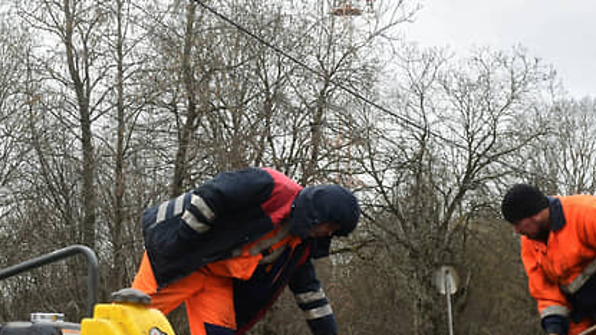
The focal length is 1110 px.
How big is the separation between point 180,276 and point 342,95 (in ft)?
55.5

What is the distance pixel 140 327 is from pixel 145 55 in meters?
17.1

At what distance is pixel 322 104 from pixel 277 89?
1.21 meters

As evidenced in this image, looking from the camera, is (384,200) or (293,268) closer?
(293,268)

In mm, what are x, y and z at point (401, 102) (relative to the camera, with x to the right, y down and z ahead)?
(2577, -1600, 27611)

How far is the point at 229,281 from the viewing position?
6638 millimetres

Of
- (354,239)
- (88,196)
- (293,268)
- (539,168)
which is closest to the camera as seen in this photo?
(293,268)

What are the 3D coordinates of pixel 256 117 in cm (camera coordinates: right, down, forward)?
(-80, -97, 2161)

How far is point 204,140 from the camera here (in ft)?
67.7

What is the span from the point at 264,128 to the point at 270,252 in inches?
594

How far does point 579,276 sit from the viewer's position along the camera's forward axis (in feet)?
22.8

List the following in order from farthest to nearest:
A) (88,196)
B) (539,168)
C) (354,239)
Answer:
(539,168) > (354,239) > (88,196)

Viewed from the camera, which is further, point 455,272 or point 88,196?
point 455,272

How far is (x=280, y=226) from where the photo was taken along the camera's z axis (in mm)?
6642

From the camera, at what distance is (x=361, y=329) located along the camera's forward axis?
27124mm

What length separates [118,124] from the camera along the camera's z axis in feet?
67.1

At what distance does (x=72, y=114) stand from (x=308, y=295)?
14283mm

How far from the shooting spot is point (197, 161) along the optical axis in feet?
67.0

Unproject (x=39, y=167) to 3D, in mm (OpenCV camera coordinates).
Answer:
(-4773, 10, 20687)

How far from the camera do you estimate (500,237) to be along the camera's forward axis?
102ft

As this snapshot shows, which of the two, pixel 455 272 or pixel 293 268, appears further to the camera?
pixel 455 272

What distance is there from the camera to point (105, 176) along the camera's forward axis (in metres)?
20.3

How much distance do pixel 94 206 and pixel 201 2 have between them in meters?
4.24
